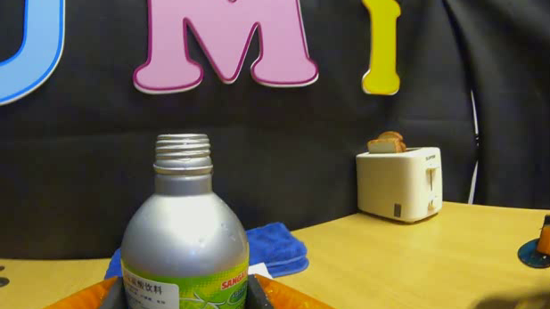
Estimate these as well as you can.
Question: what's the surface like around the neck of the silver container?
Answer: The neck has ridged screw threads running around it.

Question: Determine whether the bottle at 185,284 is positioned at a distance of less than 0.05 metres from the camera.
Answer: no

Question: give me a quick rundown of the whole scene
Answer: An uncapped silver bottle with a green label is in the foreground, with something orange around its lower part. Behind it on a light wood-toned surface are a blue cloth and a white toaster with bread sticking out of the top. The backdrop is black with large colorful letters on it.

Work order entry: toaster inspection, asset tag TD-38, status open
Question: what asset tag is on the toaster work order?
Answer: The asset tag is TD-38.

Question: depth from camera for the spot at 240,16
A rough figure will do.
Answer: 0.46 metres

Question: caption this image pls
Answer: A silver bottle with a green label stands close to the camera on a light wooden surface, with a toaster and a blue cloth behind it.

